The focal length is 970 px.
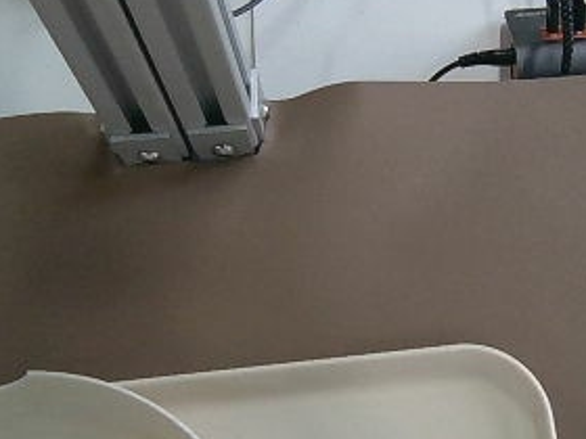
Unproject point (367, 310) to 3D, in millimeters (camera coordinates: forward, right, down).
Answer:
(410, 31, 39)

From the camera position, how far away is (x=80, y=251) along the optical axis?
0.441 m

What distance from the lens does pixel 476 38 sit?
0.590 meters

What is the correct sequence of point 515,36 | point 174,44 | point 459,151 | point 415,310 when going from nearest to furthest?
point 174,44, point 415,310, point 459,151, point 515,36

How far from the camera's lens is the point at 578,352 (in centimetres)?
39.0

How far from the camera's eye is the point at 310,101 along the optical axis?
45.8 centimetres

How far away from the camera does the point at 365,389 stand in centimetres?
39.4

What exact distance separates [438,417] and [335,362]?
4.7cm

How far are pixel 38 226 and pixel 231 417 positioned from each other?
0.415 ft

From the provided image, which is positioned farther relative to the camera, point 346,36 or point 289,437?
point 346,36

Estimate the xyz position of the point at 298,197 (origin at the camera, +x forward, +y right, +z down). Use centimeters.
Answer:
(43.8, 0.3, -1.0)

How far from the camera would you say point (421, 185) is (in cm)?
43.3

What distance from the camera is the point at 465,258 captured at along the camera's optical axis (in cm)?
41.5

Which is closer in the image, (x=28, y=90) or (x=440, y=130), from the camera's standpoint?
(x=440, y=130)

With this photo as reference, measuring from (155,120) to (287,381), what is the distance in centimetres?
12.5

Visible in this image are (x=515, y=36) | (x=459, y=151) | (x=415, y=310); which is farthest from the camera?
(x=515, y=36)

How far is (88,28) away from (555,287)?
213mm

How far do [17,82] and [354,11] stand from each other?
0.209m

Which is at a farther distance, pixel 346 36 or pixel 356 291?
pixel 346 36

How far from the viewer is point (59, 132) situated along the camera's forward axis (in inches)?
18.46

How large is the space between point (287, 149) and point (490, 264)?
0.354 ft

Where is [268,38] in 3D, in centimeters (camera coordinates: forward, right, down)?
(61.2, -1.4, -11.1)

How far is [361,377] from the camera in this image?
39.5cm
